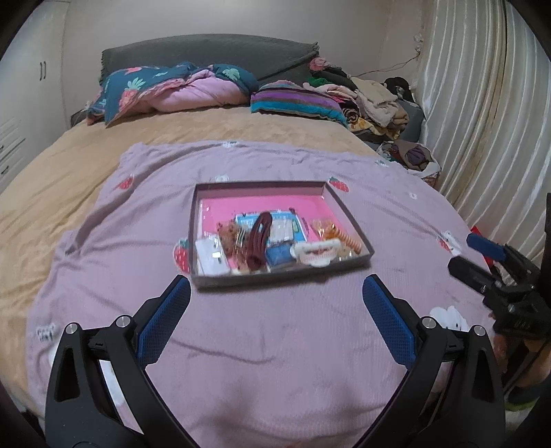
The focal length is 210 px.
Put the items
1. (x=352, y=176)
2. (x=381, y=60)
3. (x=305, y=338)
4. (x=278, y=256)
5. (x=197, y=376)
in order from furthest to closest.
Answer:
(x=381, y=60) > (x=352, y=176) > (x=278, y=256) > (x=305, y=338) > (x=197, y=376)

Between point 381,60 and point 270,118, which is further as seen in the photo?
point 381,60

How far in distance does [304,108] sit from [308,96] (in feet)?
0.303

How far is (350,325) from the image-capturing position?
0.268 meters

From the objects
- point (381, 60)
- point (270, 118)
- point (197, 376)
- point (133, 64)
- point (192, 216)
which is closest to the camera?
point (197, 376)

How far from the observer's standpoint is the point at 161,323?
0.073 meters

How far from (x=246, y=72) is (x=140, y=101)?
672 mm

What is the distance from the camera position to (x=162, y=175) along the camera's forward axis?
47.7 cm

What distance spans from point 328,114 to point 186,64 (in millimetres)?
985

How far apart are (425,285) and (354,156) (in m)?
0.573

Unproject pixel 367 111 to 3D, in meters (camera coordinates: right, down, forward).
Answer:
(0.794, -0.938, 1.532)

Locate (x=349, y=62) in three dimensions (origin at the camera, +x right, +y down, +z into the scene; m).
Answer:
(0.813, -1.725, 1.742)

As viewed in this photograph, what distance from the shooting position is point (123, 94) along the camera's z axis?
0.810m

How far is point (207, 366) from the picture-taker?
20.2 centimetres

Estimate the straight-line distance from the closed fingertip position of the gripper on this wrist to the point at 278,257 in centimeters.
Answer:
19.3

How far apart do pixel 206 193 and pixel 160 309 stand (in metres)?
0.386

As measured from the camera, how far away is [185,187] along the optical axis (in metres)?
0.449

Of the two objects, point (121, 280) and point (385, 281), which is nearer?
point (121, 280)

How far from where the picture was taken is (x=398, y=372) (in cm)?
20.9

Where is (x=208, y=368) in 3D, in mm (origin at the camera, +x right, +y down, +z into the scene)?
(-80, 178, 200)

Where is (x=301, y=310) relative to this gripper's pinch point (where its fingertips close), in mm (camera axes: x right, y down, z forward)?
(37, 93, 151)

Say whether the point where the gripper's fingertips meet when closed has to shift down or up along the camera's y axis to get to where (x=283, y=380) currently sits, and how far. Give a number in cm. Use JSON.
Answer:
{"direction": "down", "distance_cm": 15.7}

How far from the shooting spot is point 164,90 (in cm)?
91.3

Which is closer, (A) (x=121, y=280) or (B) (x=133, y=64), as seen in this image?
(A) (x=121, y=280)

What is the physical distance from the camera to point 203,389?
17.8 centimetres

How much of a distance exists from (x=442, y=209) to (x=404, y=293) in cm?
42.8

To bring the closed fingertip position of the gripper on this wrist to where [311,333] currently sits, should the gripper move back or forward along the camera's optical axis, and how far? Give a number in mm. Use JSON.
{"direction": "forward", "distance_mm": 124}
